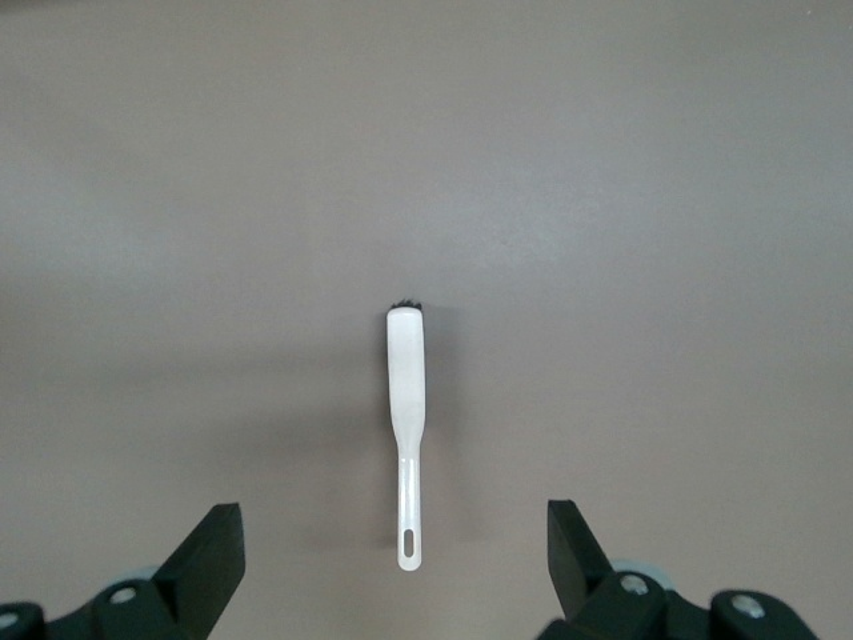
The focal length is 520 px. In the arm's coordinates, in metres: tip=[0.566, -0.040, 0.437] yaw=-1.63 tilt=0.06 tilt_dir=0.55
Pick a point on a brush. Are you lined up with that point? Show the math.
Brush: at (407, 402)
Spot straight below the gripper: (430, 348)
Gap right in the picture ≈ -0.024 m
Gap up in the picture ≈ -0.053 m
Picture right, in the arm's axes = (cos(yaw), sin(yaw)) = (cos(-1.63), sin(-1.63)) = (-0.059, -0.998)
Picture up, in the arm's axes = (-sin(yaw), cos(yaw)) = (0.998, -0.059)
Move = gap right · picture right + gap up · picture up = -0.024 · (-0.059, -0.998) + (-0.053) · (0.998, -0.059) = (-0.051, 0.027) m
Goal = tip + move = (0.566, -0.040) + (-0.051, 0.027) = (0.515, -0.013) m
Distance to move = √((-0.051)² + 0.027²) = 0.058 m
Lined up (within 0.02 m)? 0.058 ≥ 0.02, so no
